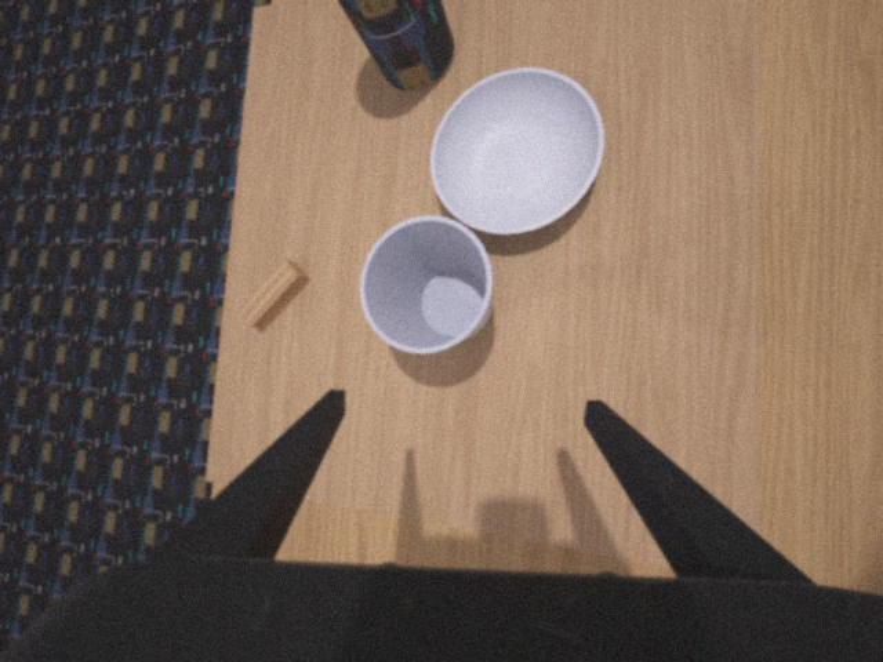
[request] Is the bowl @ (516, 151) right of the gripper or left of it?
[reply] right
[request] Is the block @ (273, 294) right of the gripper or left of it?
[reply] left
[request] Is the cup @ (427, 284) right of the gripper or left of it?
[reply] left
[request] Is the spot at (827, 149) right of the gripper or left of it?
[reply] right
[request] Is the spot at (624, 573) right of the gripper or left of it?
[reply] right
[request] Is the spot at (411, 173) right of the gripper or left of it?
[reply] left
